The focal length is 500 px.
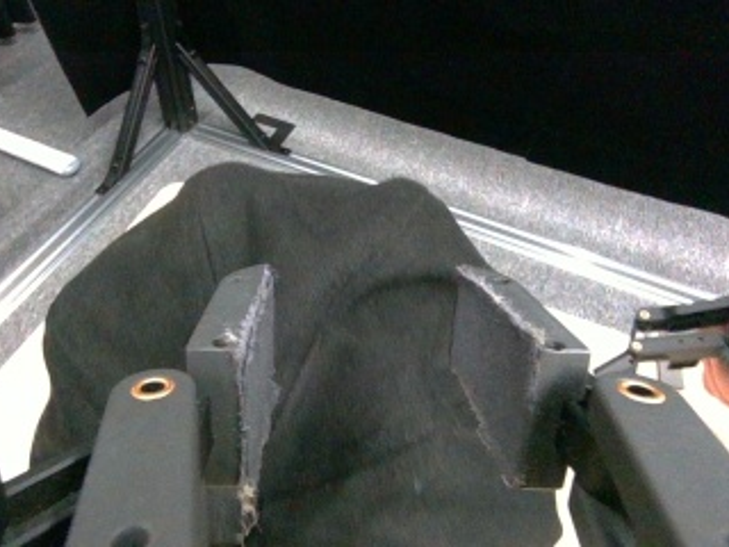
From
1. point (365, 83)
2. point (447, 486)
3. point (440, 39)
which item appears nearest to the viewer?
point (447, 486)

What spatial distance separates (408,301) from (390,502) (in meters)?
0.057

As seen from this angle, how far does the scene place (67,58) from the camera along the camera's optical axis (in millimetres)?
1258

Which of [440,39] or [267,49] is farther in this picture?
[267,49]

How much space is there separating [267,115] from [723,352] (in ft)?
4.708

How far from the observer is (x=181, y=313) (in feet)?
0.538

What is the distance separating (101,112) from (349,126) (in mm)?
839

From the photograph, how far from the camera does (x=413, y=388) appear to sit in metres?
0.145

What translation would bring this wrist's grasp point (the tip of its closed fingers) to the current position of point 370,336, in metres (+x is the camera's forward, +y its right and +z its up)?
(0.033, 0.002, -0.011)

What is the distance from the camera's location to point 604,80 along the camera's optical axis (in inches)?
44.76

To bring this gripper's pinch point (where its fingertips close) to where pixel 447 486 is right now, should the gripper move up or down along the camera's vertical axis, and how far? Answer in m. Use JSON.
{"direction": "down", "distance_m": 0.050}

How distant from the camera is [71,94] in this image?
1.634m

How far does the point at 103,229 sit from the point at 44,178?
29.5 centimetres

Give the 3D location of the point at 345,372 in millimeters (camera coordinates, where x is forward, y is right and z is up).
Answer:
(140, -6, -28)

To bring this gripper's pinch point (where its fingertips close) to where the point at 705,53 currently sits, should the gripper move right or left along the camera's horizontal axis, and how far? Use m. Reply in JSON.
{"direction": "right", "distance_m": 0.667}

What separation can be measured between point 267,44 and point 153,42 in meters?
0.332

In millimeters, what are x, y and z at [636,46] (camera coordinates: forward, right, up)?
(1063, 557, 466)

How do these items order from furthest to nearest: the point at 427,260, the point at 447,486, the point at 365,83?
the point at 365,83 > the point at 427,260 > the point at 447,486

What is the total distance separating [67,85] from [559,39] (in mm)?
1584

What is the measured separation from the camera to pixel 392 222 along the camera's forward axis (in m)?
0.159

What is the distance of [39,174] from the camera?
4.559ft

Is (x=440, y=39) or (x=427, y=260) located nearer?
(x=427, y=260)

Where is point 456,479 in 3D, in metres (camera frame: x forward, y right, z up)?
(0.137, 0.025, -0.056)

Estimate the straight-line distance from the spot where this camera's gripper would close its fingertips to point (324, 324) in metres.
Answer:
0.031

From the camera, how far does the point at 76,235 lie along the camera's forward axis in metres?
1.273

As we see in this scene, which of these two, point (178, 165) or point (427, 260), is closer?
point (427, 260)

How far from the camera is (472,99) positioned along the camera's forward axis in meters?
1.298
